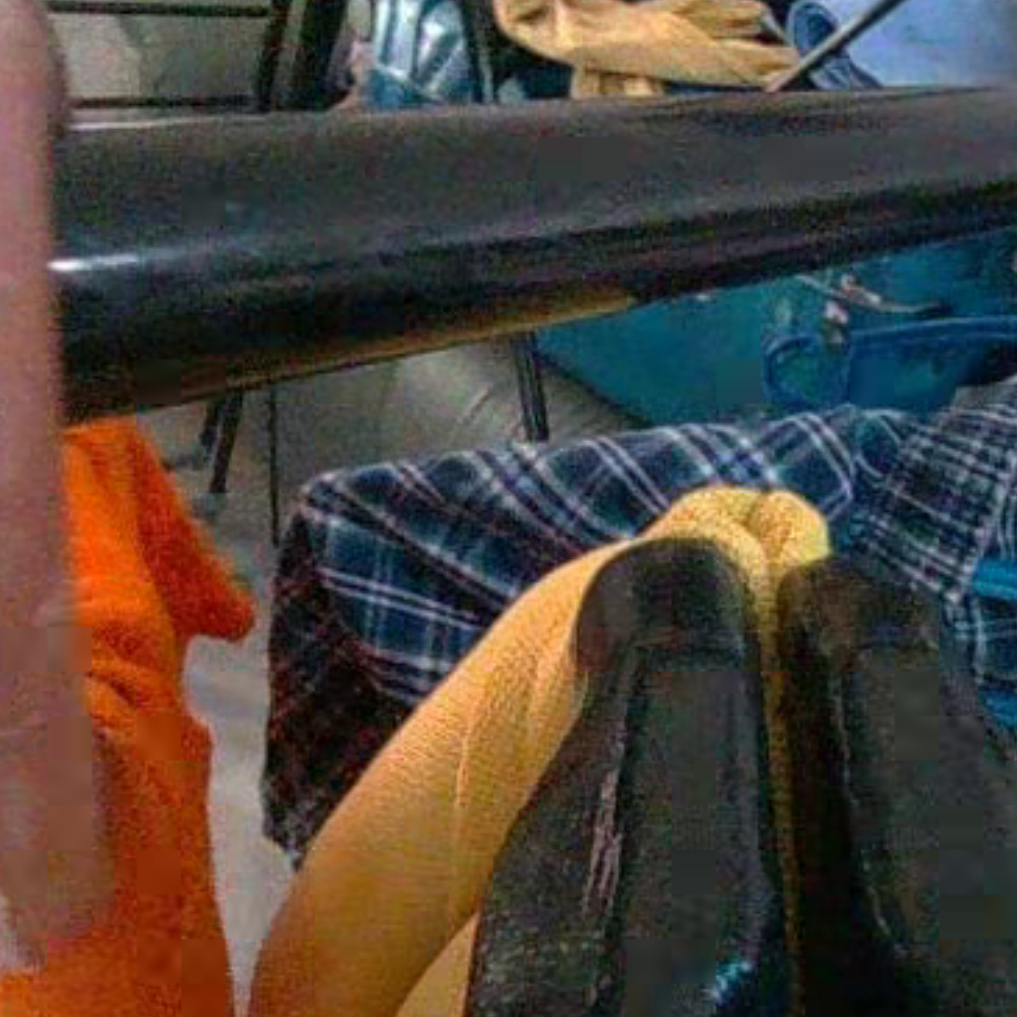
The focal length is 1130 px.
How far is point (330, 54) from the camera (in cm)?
98.0
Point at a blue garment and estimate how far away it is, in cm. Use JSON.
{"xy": [959, 34], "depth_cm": 85.2}
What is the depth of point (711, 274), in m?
0.11
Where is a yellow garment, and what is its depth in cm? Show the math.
Pixel: (555, 1)
Endpoints: (497, 13), (764, 13)
Apparent size = 764 - 497 = 267 px
Actual size ≈ 21.2 cm
Distance from the camera = focal length * actual size / apparent size = 1130 * 21.2 / 267 = 89.7 cm
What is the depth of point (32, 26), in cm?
7.5
